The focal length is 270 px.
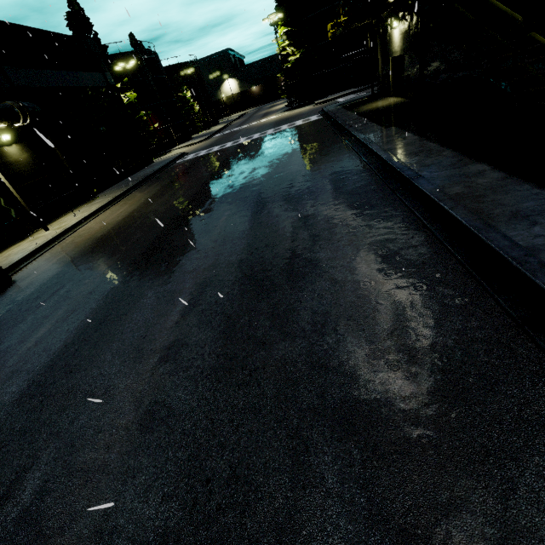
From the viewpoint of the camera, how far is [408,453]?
2.62 m

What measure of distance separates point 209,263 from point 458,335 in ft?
17.9

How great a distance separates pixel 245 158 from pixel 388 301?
52.9 feet

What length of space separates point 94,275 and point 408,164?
10.2m

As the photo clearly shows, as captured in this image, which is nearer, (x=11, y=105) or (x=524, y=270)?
(x=524, y=270)

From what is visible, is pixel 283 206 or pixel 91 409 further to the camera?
pixel 283 206

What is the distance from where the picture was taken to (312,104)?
1430 inches

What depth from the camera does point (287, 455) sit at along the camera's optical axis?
2906mm

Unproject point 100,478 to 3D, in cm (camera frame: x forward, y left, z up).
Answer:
(327, 207, -247)

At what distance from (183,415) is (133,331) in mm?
2601

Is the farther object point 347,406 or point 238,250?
point 238,250

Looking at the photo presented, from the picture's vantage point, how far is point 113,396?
427 cm

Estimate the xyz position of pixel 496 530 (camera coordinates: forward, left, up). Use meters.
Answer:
(2.08, -1.71, -1.97)

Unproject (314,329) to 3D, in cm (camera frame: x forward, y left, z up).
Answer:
(424, -66, -88)

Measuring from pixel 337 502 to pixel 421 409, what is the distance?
4.14 ft

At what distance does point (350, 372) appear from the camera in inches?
137

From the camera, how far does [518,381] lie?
9.40 feet

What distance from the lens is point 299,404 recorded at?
3.33m

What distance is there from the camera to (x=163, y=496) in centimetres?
292

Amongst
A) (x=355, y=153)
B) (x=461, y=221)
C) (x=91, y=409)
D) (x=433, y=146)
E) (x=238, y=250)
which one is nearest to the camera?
(x=91, y=409)

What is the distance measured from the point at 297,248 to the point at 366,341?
3.13 m

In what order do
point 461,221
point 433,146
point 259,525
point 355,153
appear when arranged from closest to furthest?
1. point 259,525
2. point 461,221
3. point 433,146
4. point 355,153

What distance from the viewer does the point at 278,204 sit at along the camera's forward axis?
30.0ft
